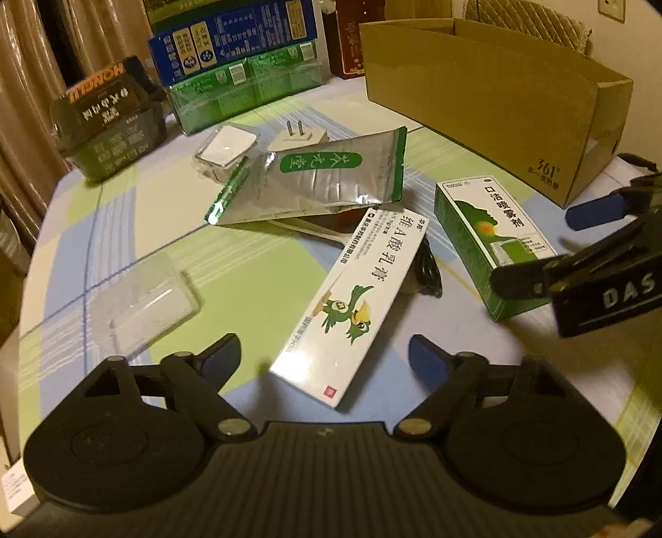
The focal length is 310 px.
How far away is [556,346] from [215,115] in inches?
19.05

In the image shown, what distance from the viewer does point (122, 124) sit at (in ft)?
1.07

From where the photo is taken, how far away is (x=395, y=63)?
1.044 feet

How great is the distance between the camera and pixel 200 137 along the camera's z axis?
15.61 inches

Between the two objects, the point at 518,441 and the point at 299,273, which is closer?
the point at 518,441

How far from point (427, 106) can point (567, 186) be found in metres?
0.19

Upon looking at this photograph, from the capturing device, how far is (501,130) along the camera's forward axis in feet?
0.81

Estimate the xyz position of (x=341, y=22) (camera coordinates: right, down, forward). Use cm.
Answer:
(2.3, -40.3, 40.2)

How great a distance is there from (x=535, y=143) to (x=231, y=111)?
405 millimetres

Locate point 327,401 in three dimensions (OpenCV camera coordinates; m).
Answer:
(-0.001, 0.063, 0.136)

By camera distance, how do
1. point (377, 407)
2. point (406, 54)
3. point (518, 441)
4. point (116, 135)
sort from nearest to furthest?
point (518, 441), point (377, 407), point (406, 54), point (116, 135)

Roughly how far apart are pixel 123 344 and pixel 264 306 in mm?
114

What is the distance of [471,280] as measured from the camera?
190 millimetres

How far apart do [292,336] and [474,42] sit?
0.29 metres

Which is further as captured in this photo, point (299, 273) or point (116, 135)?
point (116, 135)

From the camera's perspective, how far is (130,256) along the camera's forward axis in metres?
0.25

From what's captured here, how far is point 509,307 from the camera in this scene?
0.16m

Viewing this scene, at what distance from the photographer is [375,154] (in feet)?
0.66

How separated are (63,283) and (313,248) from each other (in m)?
0.27

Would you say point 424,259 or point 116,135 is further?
point 116,135

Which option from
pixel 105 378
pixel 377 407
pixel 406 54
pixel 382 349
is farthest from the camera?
pixel 406 54

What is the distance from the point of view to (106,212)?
0.31 meters

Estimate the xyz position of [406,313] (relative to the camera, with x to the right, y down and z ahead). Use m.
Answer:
(0.047, 0.029, 0.181)
